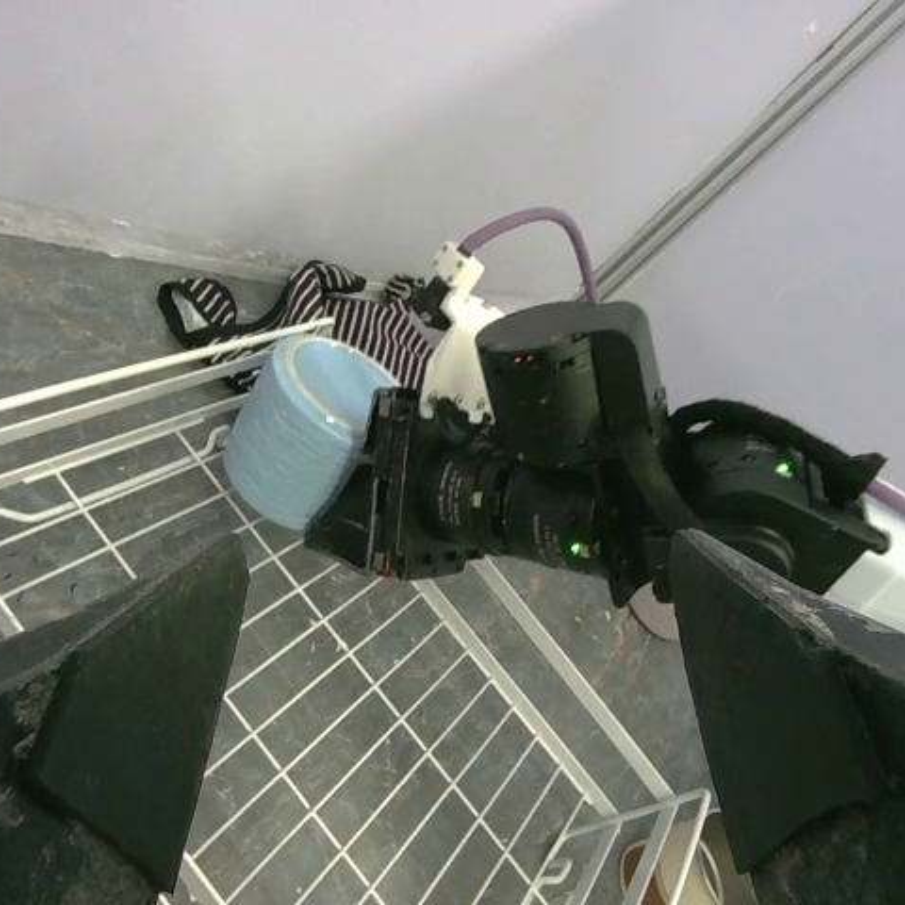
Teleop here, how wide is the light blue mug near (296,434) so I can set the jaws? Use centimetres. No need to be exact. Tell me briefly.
The estimated width of the light blue mug near (296,434) is 7 cm.
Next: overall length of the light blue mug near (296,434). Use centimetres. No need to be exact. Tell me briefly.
Along its longest axis, the light blue mug near (296,434) measures 11 cm.
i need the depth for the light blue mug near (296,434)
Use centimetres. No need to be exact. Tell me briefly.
The light blue mug near (296,434) appears at a camera distance of 41 cm.
